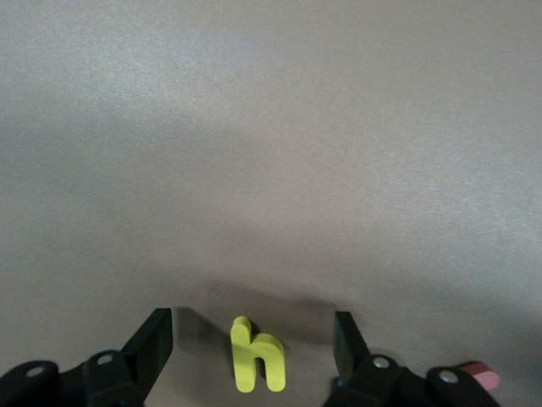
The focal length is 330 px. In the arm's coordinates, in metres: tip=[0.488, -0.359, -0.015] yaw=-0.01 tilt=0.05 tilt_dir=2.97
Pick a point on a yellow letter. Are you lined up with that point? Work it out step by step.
Yellow letter: pixel (264, 347)
Spot straight below the gripper: (253, 331)
Offset right in the picture ≈ 0.007 m
Offset up in the picture ≈ 0.000 m
Picture right, in the arm's axes = (cos(yaw), sin(yaw)) = (cos(-0.01), sin(-0.01)) = (1.000, -0.010)
Picture up, in the arm's axes = (-sin(yaw), cos(yaw)) = (0.010, 1.000)
Move = offset right × picture right + offset up × picture up = 0.007 × (1.000, -0.010) + 0.000 × (0.010, 1.000) = (0.007, 0.000) m
Target = tip + move = (0.488, -0.359) + (0.007, 0.000) = (0.495, -0.359) m
Distance to move = √(0.007² + 0.000²) = 0.007 m
Lined up (within 0.02 m)? 0.007 < 0.02, so yes
